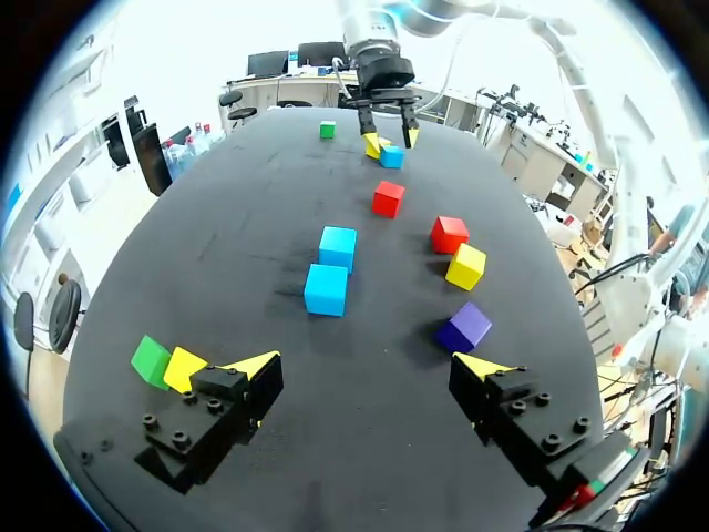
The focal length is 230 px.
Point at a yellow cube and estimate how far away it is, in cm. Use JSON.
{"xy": [466, 268], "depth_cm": 20.7}
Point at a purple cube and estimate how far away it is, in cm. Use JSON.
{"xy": [461, 335], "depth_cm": 16.4}
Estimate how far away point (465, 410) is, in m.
0.078
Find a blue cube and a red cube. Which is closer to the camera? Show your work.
Blue cube: at (326, 285), depth ~ 17.5 cm
Red cube: at (449, 233), depth ~ 23.1 cm
Compare the depths: 17.5 < 23.1
Closer to the camera: blue cube
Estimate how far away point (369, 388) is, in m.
0.158
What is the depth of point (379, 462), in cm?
12.2
